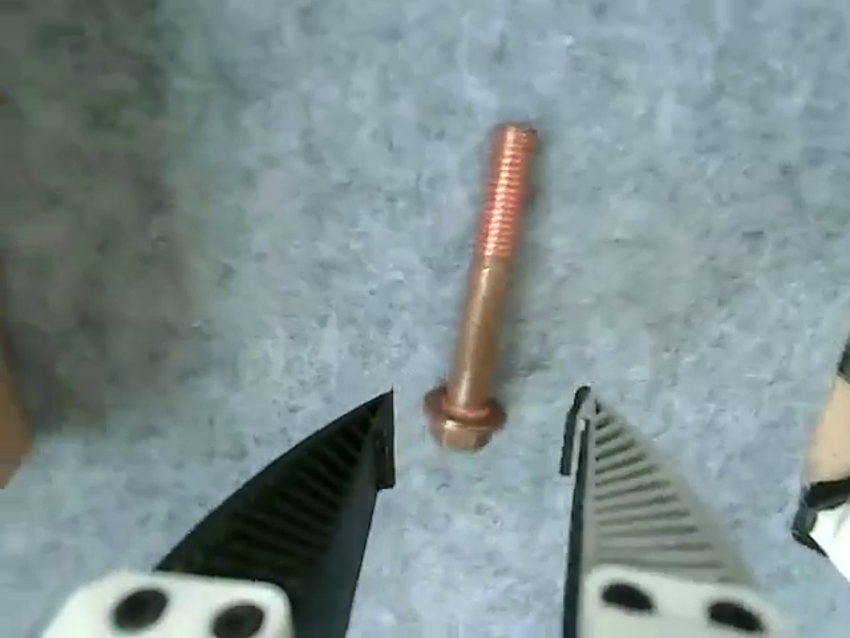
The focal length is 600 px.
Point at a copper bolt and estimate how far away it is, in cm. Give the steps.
Pixel: (481, 286)
Edges: (459, 448), (501, 125)
Size in pixels = √((501 - 459)² + (448 - 125)²) = 326 px
Actual size ≈ 7.2 cm
Depth = focal length · actual size / size in pixels = 600 · 7.2 / 326 = 13.3 cm
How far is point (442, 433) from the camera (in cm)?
13.9
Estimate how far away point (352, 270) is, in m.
0.13
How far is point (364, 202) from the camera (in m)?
0.12
